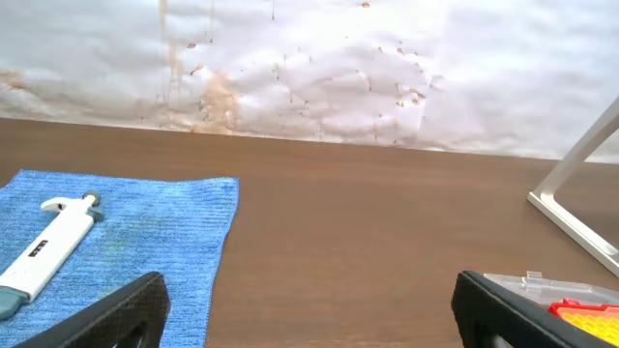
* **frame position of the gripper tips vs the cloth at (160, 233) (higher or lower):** lower
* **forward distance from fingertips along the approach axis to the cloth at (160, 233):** 7.8 inches
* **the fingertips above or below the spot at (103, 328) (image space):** above
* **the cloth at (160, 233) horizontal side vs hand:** left
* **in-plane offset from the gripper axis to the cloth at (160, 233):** left 6.7 inches and down 5.4 inches
